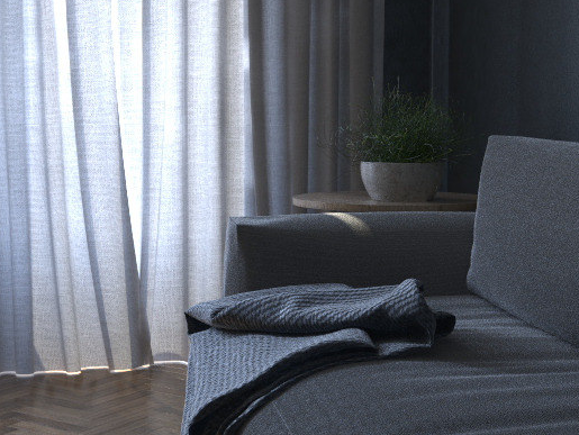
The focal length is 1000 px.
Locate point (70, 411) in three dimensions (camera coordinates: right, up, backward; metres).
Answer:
(-0.61, -0.55, -2.94)

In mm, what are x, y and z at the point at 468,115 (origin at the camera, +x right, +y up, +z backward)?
(611, 349, -3363)

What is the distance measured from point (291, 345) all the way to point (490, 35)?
65.2 inches

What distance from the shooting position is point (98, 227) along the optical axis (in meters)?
3.35

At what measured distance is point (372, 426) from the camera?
1.39 meters

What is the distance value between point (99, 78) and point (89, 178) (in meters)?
0.33

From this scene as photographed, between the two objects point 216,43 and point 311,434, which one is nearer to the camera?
point 311,434

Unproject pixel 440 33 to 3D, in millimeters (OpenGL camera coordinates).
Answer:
(559, 686, -3650)

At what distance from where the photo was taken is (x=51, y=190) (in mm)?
3312

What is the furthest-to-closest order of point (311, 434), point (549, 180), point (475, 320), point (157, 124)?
point (157, 124) > point (475, 320) > point (549, 180) > point (311, 434)

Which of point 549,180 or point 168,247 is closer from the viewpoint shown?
point 549,180

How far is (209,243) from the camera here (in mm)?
3498

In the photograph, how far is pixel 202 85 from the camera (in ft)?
11.2

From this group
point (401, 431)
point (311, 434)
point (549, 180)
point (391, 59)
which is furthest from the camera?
point (391, 59)

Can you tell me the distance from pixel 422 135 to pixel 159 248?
113cm

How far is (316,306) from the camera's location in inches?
76.0

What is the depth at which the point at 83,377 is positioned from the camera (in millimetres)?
3334

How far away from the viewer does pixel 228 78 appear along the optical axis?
3.42 meters

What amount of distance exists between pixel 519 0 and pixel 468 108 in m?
0.55

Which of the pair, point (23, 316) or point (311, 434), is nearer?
point (311, 434)

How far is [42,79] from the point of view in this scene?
10.8 ft

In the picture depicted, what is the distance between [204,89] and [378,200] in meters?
0.93

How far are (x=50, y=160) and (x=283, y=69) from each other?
0.84m
